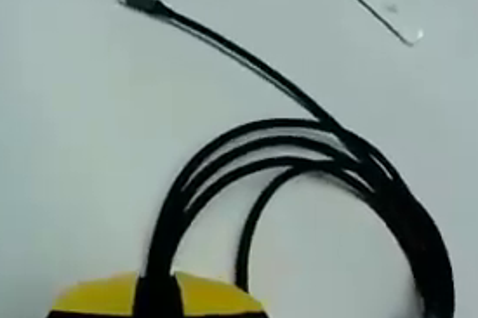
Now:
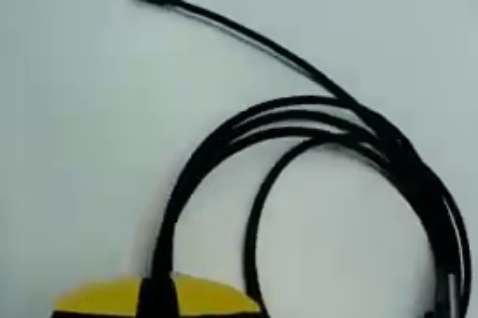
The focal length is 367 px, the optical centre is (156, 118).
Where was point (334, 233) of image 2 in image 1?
out of view
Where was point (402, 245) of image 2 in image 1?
[15, 289]
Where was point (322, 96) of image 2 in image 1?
moved
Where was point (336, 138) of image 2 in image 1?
moved
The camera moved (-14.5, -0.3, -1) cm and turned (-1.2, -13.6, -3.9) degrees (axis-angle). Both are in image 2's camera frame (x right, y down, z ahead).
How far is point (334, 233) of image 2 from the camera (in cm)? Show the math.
Same point in image 1: out of view, so can't triangulate
Depth ≈ 14.5 cm
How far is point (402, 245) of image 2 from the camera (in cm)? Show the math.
Same point in image 1: (15, 289)
Lens distortion: too large to triangulate
Depth ≈ 13.9 cm
